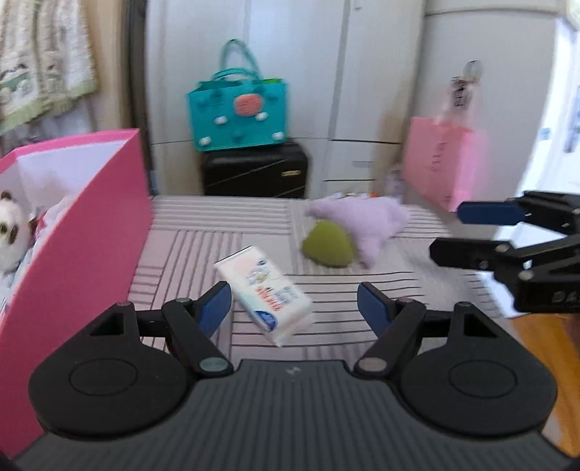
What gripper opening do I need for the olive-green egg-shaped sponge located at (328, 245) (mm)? 53 millimeters.
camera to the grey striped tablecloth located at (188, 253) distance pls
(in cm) 25.7 centimeters.
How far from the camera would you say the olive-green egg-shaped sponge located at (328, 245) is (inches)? 9.9 inches.
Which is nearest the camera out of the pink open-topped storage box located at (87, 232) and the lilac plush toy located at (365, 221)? The pink open-topped storage box.
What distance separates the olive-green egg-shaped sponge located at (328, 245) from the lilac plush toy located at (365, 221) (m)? 0.057 meters.
